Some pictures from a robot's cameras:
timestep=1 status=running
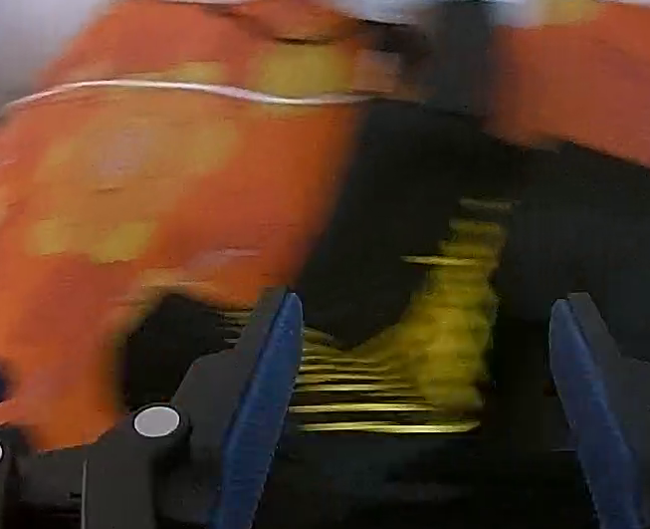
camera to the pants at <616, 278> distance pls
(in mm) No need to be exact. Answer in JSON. {"estimate_mm": 212}
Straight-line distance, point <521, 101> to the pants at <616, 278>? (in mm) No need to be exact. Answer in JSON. {"estimate_mm": 128}
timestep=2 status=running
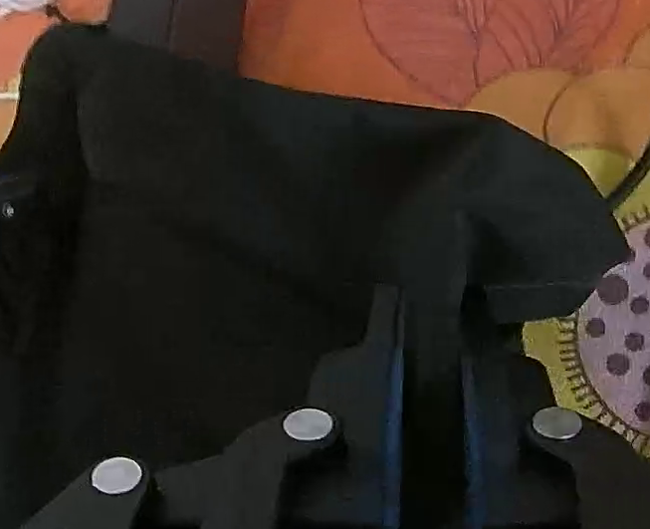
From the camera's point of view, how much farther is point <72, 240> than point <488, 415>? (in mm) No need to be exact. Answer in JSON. {"estimate_mm": 125}
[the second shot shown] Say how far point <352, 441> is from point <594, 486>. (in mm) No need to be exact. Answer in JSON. {"estimate_mm": 33}
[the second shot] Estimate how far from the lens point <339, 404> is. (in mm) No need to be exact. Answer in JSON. {"estimate_mm": 91}
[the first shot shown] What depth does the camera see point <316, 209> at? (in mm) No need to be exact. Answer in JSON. {"estimate_mm": 312}
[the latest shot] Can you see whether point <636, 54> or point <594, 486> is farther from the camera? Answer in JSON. {"estimate": "point <636, 54>"}
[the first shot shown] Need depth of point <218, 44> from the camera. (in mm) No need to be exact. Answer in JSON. {"estimate_mm": 435}
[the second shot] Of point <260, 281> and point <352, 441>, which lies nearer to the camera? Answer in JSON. {"estimate": "point <352, 441>"}
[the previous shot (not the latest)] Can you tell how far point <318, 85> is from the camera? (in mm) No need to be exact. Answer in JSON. {"estimate_mm": 363}
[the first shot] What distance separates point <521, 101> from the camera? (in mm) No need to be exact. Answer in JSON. {"estimate_mm": 301}
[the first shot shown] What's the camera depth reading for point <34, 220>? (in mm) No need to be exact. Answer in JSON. {"estimate_mm": 408}
